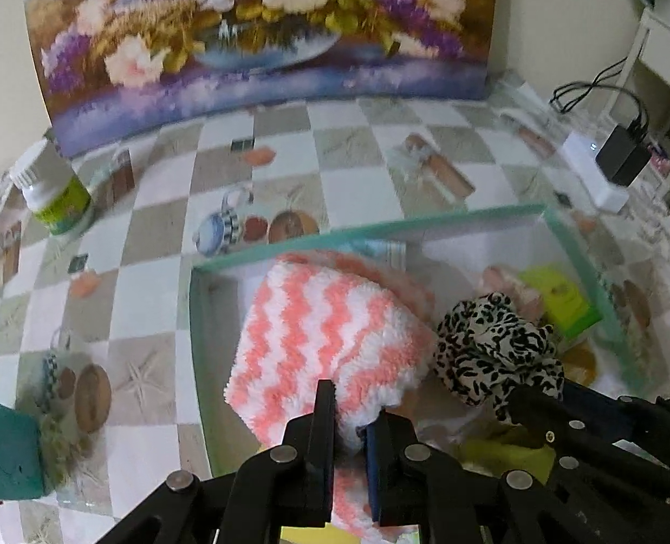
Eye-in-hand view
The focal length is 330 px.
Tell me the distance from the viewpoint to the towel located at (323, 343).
123 mm
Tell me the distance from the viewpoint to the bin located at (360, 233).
225 mm
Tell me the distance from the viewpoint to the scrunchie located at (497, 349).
142 mm
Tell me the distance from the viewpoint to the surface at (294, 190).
282 mm
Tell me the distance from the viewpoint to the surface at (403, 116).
349 mm
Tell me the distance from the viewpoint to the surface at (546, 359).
139 mm
